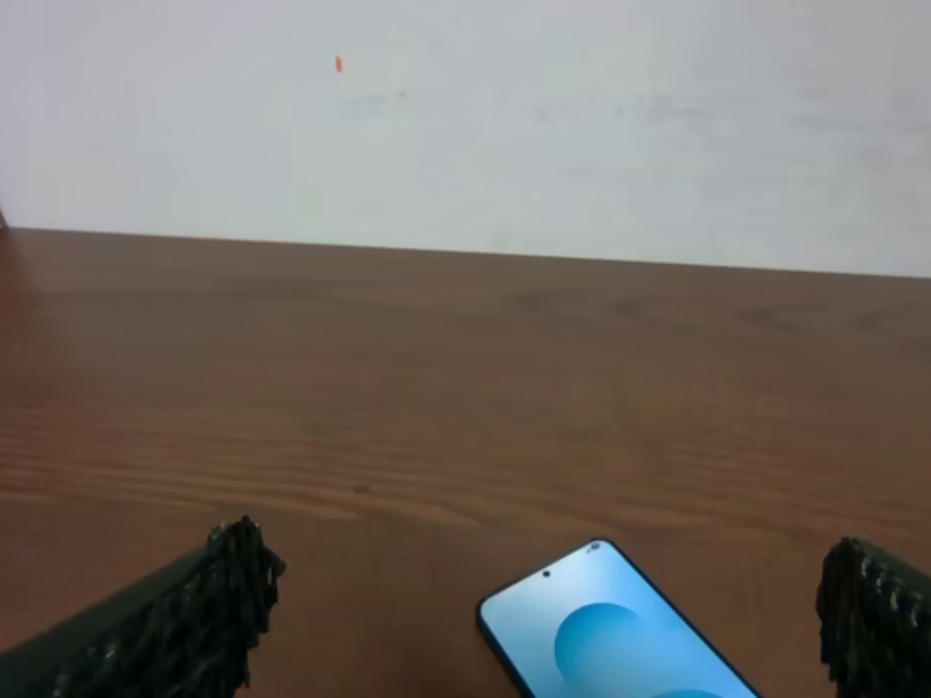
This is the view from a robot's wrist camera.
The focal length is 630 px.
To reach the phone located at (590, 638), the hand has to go right.
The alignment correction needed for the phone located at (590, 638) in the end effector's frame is 19 mm right and 148 mm down.
